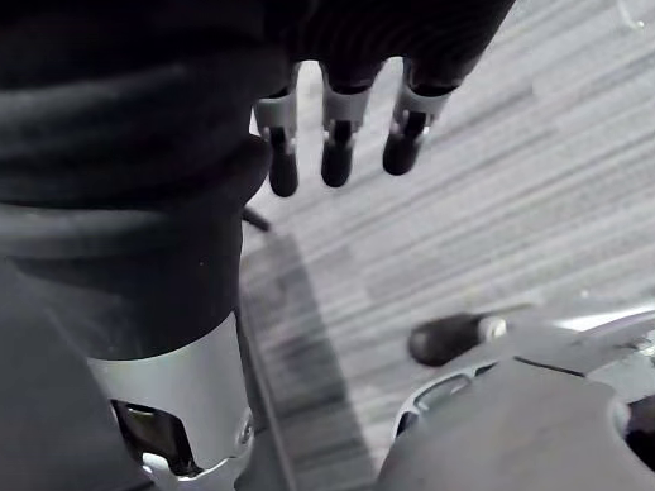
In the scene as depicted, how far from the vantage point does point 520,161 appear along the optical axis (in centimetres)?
56.2

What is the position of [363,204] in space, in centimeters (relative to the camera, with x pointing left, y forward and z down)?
(-5.9, 64.8, -7.0)

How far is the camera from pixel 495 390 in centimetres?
14.0

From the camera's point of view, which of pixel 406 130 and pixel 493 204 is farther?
pixel 493 204

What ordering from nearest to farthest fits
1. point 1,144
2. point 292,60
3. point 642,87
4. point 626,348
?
point 1,144 → point 292,60 → point 626,348 → point 642,87

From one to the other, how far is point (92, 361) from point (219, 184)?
3.4 centimetres

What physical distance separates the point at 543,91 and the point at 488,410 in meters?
0.58

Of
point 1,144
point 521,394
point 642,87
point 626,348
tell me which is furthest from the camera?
point 642,87

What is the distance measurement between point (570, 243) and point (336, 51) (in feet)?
1.74

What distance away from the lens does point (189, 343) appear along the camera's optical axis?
60mm

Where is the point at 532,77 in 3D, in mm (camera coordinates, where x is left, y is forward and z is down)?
(-301, 574, -246)

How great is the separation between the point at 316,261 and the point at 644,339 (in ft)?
1.74

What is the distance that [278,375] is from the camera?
663 millimetres

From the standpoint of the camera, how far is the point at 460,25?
0.10 m

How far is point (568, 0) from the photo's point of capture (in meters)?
0.57

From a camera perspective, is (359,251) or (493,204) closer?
(493,204)

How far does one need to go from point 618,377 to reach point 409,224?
0.47 metres

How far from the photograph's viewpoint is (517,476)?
3.72 inches

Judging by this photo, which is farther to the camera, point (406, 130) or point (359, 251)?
point (359, 251)

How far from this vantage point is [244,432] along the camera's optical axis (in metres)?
0.08

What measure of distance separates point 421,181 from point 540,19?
29.2 cm

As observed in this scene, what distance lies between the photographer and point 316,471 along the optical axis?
0.61 metres

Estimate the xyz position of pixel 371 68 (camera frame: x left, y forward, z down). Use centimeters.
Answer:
(-1.2, 11.1, -5.1)
